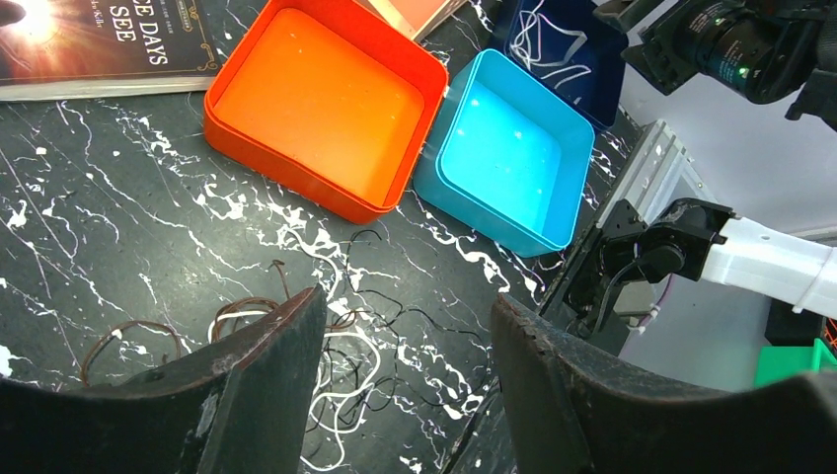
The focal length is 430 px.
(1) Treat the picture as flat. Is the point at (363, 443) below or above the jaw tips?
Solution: below
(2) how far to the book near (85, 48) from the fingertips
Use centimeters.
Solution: 37.0 cm
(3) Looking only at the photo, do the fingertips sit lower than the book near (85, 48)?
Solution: yes
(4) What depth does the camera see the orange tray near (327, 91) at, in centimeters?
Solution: 44.3 cm
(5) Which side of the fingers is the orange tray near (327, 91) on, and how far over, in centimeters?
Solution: 8.5 cm left
